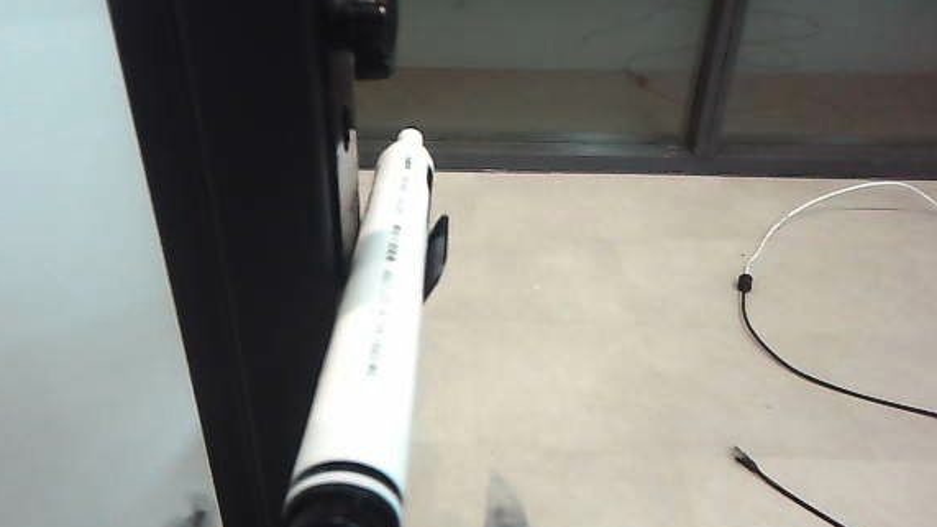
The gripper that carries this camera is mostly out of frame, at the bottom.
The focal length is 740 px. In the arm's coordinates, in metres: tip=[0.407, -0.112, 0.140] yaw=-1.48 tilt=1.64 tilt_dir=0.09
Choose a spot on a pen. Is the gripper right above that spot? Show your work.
Pen: pixel (376, 342)
Going straight down, the gripper lands at: (351, 524)
Offset right in the image ≈ 0.001 m
Offset up in the image ≈ 0.030 m
Image right, in the arm's axes = (cos(yaw), sin(yaw)) = (cos(-1.48), sin(-1.48)) = (0.091, -0.996)
Image up, in the arm's axes = (-sin(yaw), cos(yaw)) = (0.996, 0.091)
Move = offset right * image right + offset up * image up = 0.001 * (0.091, -0.996) + 0.030 * (0.996, 0.091) = (0.030, 0.002) m
Target = tip + move = (0.407, -0.112) + (0.030, 0.002) = (0.437, -0.110) m
Distance to move = sqrt(0.030^2 + 0.002^2) = 0.030 m
Lined up (within 0.02 m)? 0.030 >= 0.02, so no
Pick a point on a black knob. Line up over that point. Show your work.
Black knob: pixel (363, 7)
Going straight down, the gripper lands at: (351, 524)
Offset right in the image ≈ -0.002 m
Offset up in the image ≈ 0.053 m
Image right, in the arm's axes = (cos(yaw), sin(yaw)) = (cos(-1.48), sin(-1.48)) = (0.091, -0.996)
Image up, in the arm's axes = (-sin(yaw), cos(yaw)) = (0.996, 0.091)
Move = offset right * image right + offset up * image up = -0.002 * (0.091, -0.996) + 0.053 * (0.996, 0.091) = (0.053, 0.007) m
Target = tip + move = (0.407, -0.112) + (0.053, 0.007) = (0.460, -0.105) m
Distance to move = sqrt(0.053^2 + 0.007^2) = 0.053 m
Lined up before the move (within 0.02 m)? 0.053 >= 0.02, so no
